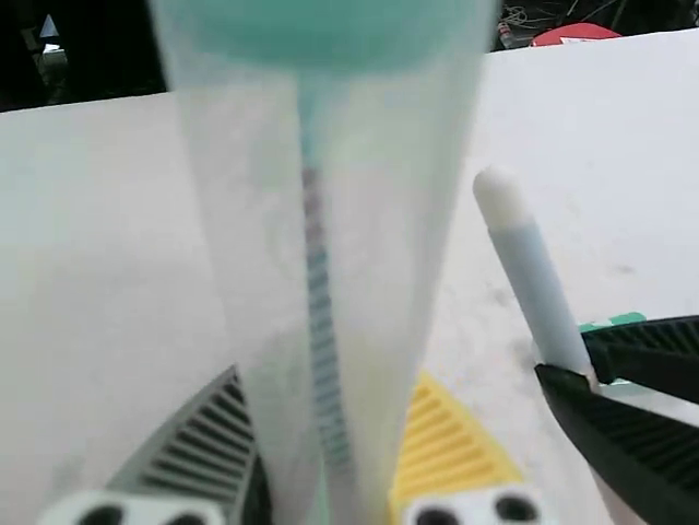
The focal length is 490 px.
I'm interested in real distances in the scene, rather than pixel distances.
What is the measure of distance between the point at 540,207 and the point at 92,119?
33.7 cm

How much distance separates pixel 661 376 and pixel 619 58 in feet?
1.475

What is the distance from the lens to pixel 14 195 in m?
0.326

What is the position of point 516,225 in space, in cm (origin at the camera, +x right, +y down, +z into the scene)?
(4.3, -0.9, 12.7)

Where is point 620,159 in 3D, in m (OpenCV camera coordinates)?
(0.205, -0.078, 0.375)

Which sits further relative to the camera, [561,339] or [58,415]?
[58,415]

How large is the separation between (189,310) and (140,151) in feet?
0.494

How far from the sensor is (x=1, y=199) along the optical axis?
32.3 centimetres

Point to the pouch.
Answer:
[328,218]

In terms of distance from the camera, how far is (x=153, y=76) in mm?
622

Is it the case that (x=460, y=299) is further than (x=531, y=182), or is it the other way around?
(x=531, y=182)

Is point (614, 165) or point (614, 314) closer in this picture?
point (614, 314)

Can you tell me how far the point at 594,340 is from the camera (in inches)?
5.75

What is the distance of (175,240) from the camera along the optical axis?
0.306 m

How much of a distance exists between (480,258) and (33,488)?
0.837 feet

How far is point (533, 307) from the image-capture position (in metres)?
0.136

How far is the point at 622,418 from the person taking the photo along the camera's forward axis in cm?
11.8

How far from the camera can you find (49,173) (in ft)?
1.116
